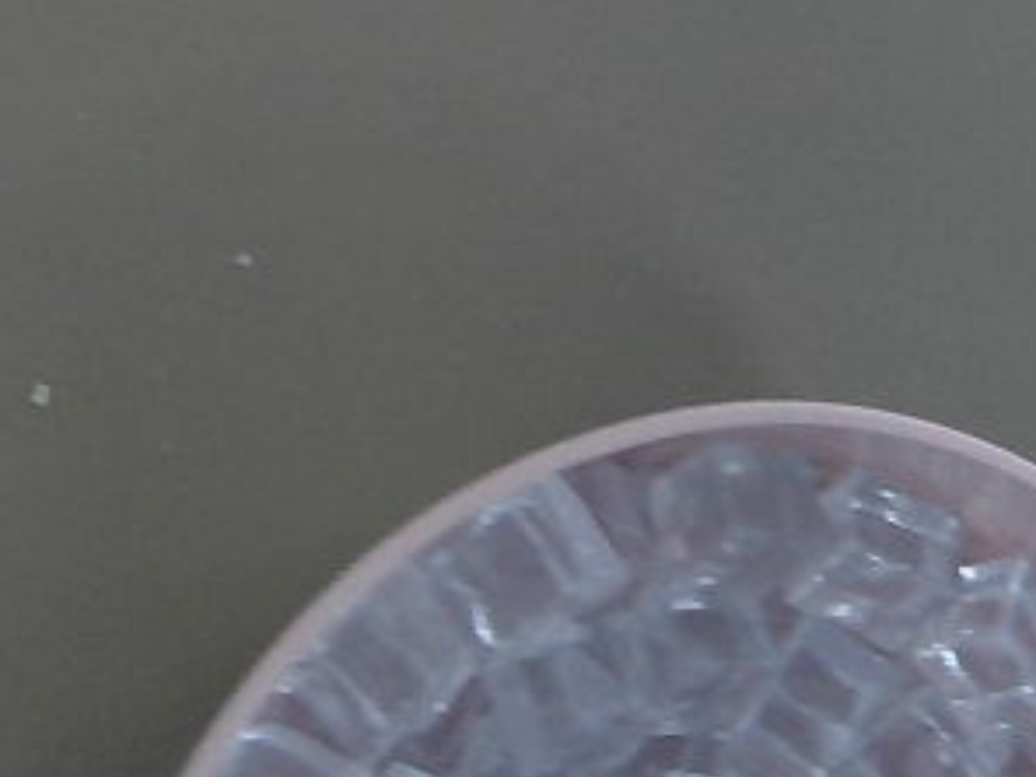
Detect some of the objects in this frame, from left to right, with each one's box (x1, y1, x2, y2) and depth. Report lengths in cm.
- clear plastic cube: [430, 480, 630, 654]; 26.0 cm
- clear plastic cube: [483, 640, 644, 777]; 27.4 cm
- clear plastic cube: [609, 570, 777, 735]; 29.0 cm
- clear plastic cube: [651, 441, 833, 592]; 28.7 cm
- clear plastic cube: [788, 469, 962, 651]; 29.3 cm

